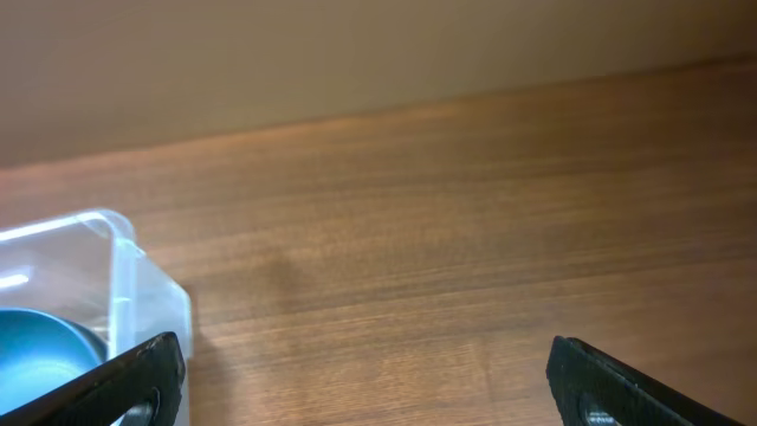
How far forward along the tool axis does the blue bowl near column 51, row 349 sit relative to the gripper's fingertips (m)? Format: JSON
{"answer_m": 0.170}
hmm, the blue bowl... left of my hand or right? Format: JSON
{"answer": "left"}
